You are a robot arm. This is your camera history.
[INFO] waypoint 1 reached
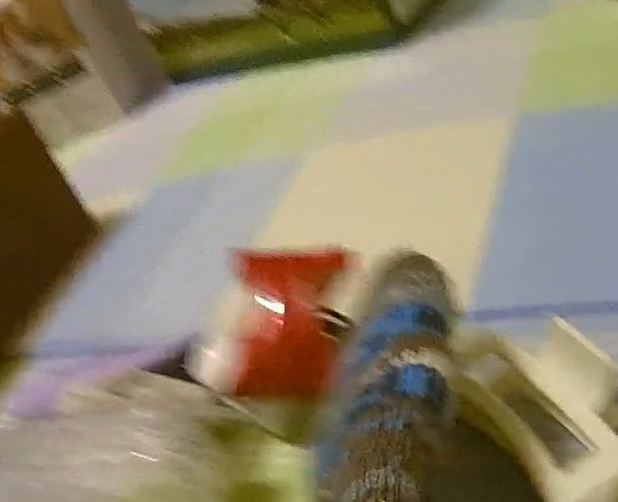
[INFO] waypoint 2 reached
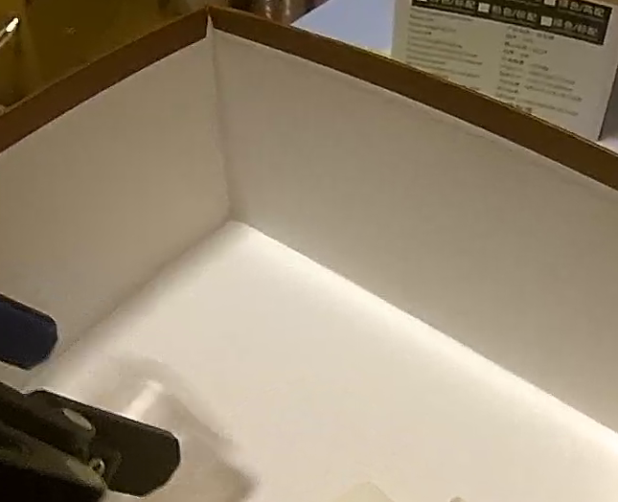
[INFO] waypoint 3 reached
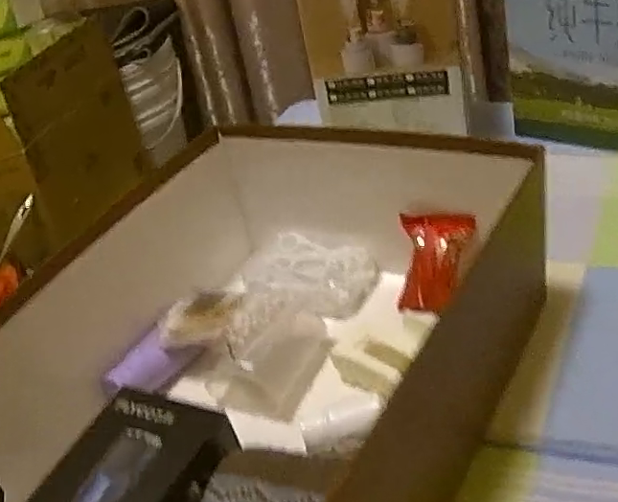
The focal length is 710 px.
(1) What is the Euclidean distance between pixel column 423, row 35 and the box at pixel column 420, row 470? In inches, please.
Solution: Around 16.2 inches.
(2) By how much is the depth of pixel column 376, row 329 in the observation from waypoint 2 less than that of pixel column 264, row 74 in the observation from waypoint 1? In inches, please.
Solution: 14.5 inches.
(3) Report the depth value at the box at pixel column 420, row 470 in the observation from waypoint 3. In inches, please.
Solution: Around 11.7 inches.
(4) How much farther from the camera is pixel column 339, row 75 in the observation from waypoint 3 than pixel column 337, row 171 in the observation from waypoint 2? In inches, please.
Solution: 13.5 inches.
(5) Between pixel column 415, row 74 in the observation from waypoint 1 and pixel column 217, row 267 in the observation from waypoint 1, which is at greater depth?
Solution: Pixel column 415, row 74 in the observation from waypoint 1.
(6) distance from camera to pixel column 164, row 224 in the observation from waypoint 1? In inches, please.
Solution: Around 20.3 inches.
